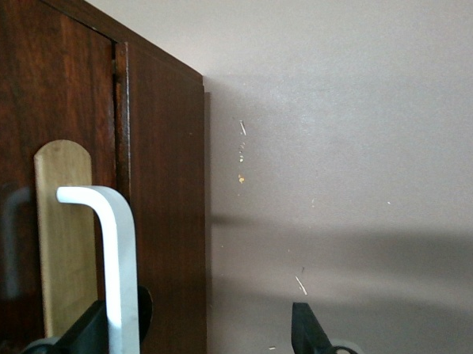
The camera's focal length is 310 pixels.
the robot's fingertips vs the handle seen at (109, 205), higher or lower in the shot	lower
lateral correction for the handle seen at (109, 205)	left
